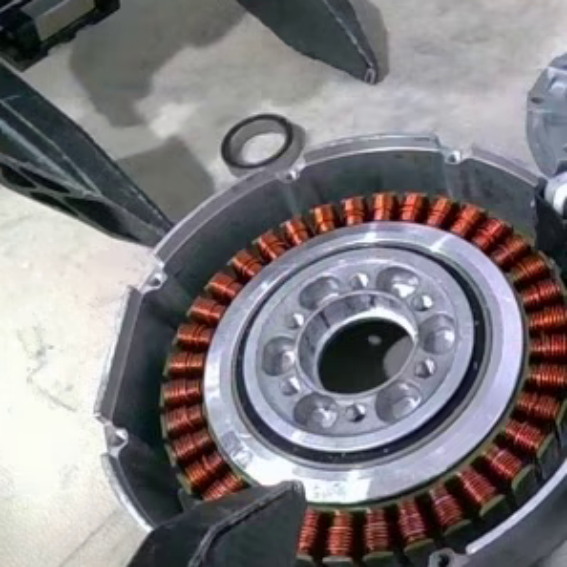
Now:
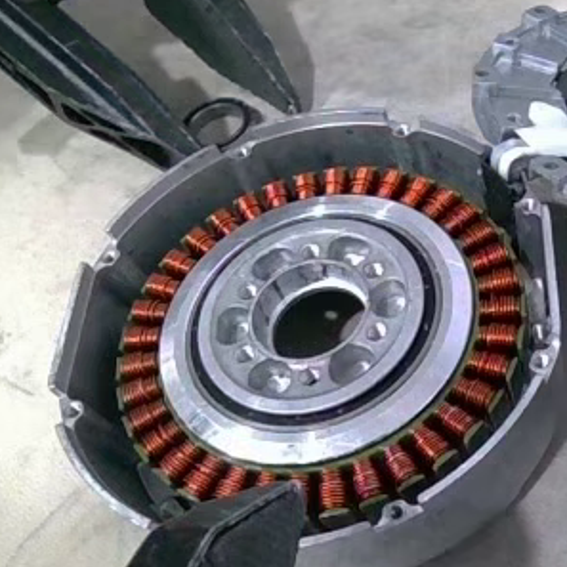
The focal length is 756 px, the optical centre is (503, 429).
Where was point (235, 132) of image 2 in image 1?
[283, 147]
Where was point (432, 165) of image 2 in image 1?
[483, 193]
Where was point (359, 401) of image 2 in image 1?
[406, 441]
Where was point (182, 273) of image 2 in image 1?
[228, 298]
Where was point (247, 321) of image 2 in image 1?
[293, 351]
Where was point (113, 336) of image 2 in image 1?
[158, 361]
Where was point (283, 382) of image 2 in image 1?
[328, 416]
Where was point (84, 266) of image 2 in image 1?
[131, 290]
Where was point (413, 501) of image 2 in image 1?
[461, 550]
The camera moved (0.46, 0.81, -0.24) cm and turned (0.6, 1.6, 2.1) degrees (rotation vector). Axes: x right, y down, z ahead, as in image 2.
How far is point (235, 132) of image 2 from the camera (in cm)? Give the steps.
Match in image 1: (283, 147)
Lens distortion: small
Without the rotation = (283, 147) rotated by (-0.6, -1.6, -2.1) degrees = (251, 162)
Parallax in y = 162 - 132 = 30 px
Pixels from centre = 162 - 429 = -267 px
Depth = (focal length * move down - pixels from centre * move ahead) / parallax = (756 * 0.81 - (-267) * (-0.24)) / 30 = (612.36 - 64.08) / 30 = 548.28 / 30 = 18.3 cm
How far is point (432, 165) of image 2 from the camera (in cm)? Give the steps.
Match in image 1: (483, 193)
Lens distortion: small
Without the rotation = (483, 193) rotated by (-0.6, -1.6, -2.1) degrees = (453, 203)
Parallax in y = 203 - 165 = 38 px
Pixels from centre = 203 - 429 = -226 px
Depth = (focal length * move down - pixels from centre * move ahead) / parallax = (756 * 0.81 - (-226) * (-0.24)) / 38 = (612.36 - 54.24) / 38 = 558.12 / 38 = 14.7 cm
